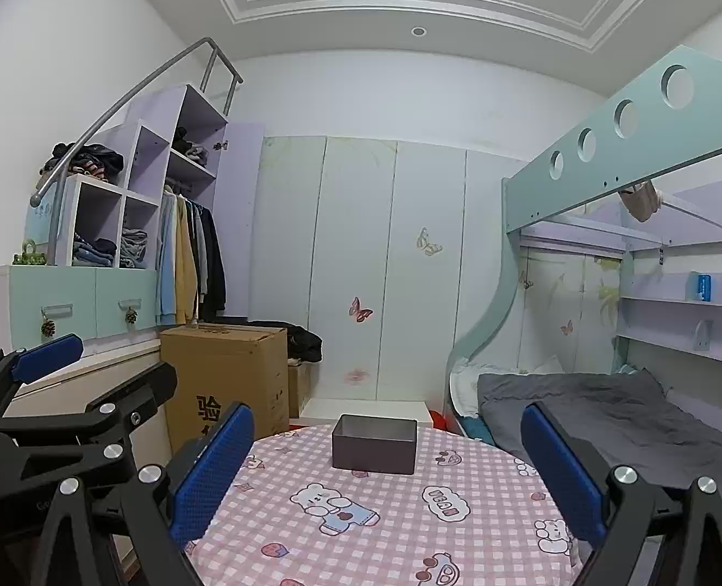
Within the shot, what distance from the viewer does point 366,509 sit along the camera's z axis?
0.402m

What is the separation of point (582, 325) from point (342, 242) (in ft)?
4.883

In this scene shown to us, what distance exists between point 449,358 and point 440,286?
0.397 m

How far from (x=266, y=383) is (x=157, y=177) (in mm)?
998

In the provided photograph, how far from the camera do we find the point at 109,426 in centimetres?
8.6

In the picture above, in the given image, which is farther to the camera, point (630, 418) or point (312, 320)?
point (312, 320)

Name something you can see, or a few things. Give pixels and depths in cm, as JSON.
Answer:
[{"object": "metal box", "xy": [374, 446], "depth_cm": 50.9}, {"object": "cardboard carton", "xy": [225, 379], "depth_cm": 107.5}, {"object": "table", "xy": [388, 568], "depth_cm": 28.1}, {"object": "bed", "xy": [632, 433], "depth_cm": 86.3}]

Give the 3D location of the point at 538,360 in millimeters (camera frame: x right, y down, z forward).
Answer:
(1017, 380, 1712)

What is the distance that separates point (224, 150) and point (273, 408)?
1.427 metres

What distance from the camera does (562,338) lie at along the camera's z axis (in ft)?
5.578

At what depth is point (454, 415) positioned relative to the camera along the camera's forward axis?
150.9cm

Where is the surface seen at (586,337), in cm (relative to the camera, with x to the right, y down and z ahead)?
(135.6, 25.9, 168.7)

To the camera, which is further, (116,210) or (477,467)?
(116,210)

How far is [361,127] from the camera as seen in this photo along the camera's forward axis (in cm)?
177.8

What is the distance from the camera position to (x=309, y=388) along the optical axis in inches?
68.80

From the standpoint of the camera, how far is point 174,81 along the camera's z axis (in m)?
1.531

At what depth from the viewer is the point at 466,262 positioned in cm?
173.6

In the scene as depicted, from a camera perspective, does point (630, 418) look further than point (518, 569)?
Yes
